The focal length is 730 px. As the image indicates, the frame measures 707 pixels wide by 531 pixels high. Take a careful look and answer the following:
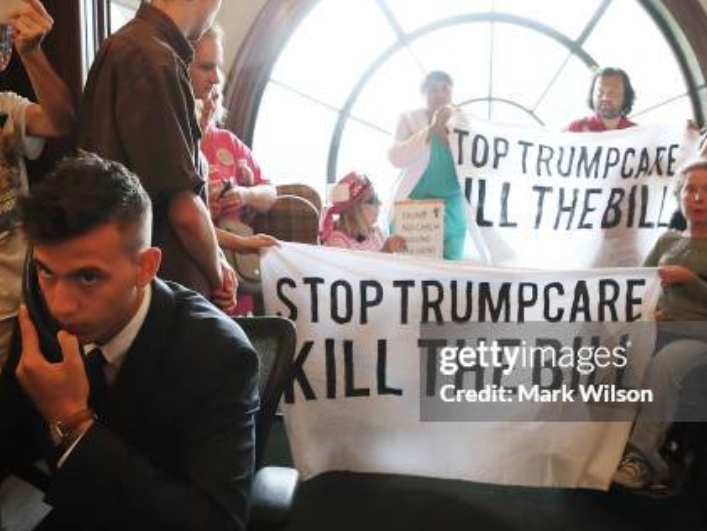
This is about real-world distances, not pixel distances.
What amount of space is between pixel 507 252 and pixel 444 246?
0.28 m

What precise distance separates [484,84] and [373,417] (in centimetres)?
265

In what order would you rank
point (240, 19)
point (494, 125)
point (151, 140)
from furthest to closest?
1. point (240, 19)
2. point (494, 125)
3. point (151, 140)

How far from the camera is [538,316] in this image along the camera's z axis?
2.37m

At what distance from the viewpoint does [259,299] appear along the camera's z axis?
2732mm

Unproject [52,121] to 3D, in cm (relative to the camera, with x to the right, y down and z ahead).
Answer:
(-67, -32, 159)

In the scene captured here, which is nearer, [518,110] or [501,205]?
[501,205]

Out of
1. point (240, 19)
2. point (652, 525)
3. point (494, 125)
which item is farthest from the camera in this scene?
point (240, 19)

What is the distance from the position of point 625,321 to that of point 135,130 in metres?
1.67

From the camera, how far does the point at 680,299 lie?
2428 mm

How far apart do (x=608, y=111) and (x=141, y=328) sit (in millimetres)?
2650

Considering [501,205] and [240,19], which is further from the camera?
[240,19]

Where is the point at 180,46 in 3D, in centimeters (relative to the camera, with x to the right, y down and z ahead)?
(-35, -45, 146)

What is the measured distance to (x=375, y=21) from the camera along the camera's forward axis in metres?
4.23

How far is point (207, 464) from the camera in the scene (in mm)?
935

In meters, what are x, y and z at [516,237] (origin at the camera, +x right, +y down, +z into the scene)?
(0.66, -0.11, 2.97)

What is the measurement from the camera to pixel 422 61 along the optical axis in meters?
4.33

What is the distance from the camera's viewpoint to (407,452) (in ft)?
7.96

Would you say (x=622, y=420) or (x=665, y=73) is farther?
(x=665, y=73)

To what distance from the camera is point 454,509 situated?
7.75 ft

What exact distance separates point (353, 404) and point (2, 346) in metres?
1.15

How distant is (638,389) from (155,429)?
1825 millimetres

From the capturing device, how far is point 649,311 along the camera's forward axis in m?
2.33
